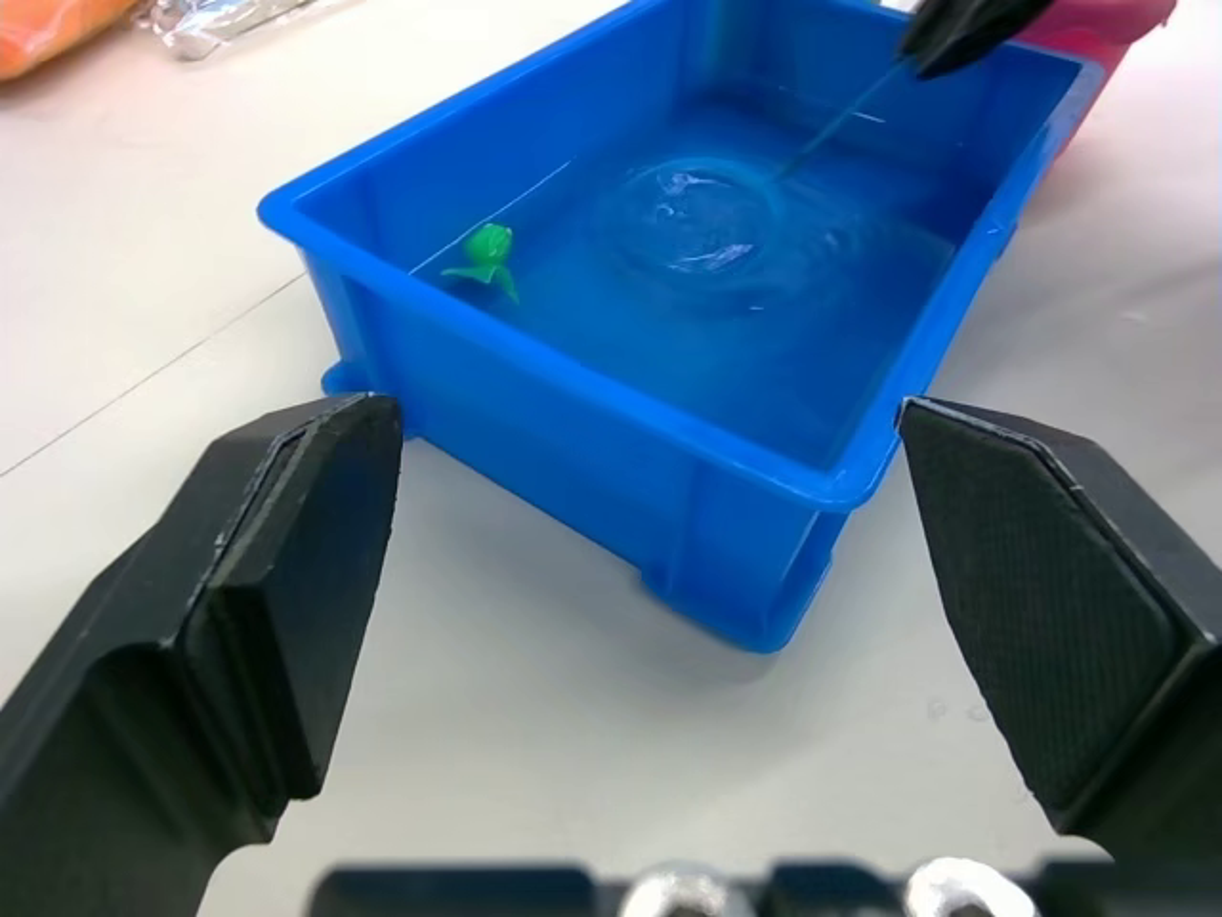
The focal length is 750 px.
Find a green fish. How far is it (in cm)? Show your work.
Pixel: (489, 243)
Edges: (482, 281), (503, 226)
Size in pixels = √((503 − 482)² + (281 − 226)²) = 59 px
Physical size ≈ 2.4 cm
Distance = focal length × physical size / size in pixels = 750 × 2.4 / 59 = 30.5 cm
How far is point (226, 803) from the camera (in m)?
0.063
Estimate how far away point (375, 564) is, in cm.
8.6
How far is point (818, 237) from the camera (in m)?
0.319
